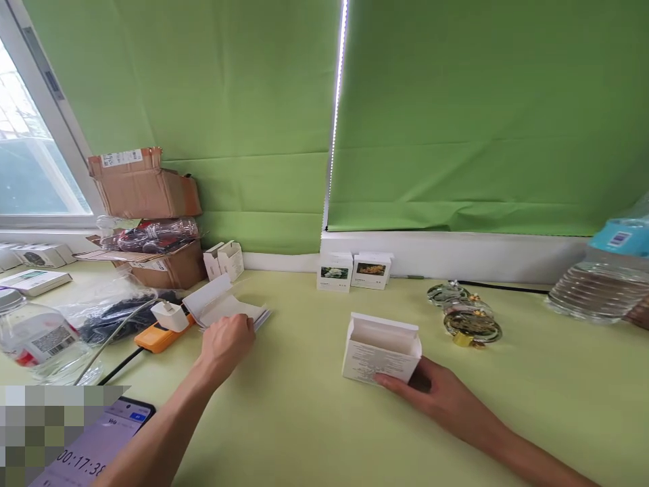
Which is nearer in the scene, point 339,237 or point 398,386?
point 398,386

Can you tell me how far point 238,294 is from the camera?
507mm

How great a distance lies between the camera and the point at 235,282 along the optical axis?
544 mm

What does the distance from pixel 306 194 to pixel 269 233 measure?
0.17 meters

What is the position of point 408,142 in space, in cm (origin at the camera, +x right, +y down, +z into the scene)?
(20.7, -34.0, 60.2)

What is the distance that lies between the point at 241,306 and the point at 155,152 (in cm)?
50.1

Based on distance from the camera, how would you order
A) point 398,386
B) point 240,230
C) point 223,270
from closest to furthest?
point 398,386
point 223,270
point 240,230

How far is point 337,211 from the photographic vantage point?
0.64 meters

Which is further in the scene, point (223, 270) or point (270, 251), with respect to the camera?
point (270, 251)

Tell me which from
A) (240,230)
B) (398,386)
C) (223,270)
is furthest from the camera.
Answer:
(240,230)

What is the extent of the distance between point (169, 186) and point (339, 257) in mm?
476

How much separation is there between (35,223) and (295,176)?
1125 millimetres

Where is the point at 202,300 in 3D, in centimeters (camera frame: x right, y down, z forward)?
(-25.2, 15.9, 40.0)

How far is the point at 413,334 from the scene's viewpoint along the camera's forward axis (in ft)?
1.03

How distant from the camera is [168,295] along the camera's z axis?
42.0 cm

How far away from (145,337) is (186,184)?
469 millimetres

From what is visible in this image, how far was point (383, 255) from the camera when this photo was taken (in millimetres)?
573

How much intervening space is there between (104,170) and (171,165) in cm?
16.3

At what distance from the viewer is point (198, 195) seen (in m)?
0.54

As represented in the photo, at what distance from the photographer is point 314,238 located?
573mm

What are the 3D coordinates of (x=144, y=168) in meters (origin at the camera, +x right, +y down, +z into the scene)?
(-0.416, -0.235, 0.405)

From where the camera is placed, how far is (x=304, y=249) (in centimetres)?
58.4
